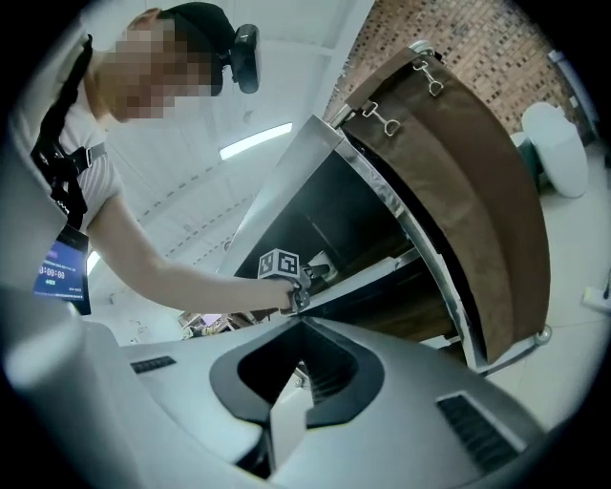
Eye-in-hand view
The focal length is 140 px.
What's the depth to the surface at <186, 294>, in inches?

8.5 in.

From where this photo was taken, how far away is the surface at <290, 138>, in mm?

2538 mm.

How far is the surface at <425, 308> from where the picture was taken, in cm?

37.7 cm.

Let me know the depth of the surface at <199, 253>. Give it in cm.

367.0 cm.

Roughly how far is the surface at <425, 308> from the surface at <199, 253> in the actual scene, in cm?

481.4 cm.

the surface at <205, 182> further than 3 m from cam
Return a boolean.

False

